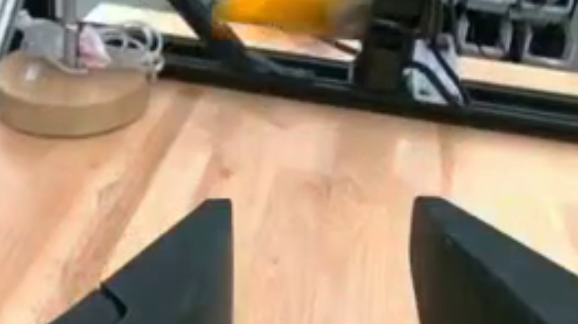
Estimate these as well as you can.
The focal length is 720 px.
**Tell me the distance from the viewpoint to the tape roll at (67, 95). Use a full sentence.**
Measured from the camera, the tape roll at (67, 95) is 24.6 in away.

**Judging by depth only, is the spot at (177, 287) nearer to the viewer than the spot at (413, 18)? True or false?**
True

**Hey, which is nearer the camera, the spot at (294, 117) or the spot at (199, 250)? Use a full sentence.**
Measured from the camera, the closer of the spot at (294, 117) and the spot at (199, 250) is the spot at (199, 250).

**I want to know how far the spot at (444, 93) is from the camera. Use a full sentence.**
The image puts the spot at (444, 93) at a depth of 28.7 in.

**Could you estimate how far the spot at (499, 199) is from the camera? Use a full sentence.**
From where the picture was taken, the spot at (499, 199) is about 24.3 in away.

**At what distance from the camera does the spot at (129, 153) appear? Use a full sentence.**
The range from the camera to the spot at (129, 153) is 24.2 in.

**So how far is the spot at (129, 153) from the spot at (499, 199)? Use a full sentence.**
The spot at (129, 153) and the spot at (499, 199) are 12.5 in apart.

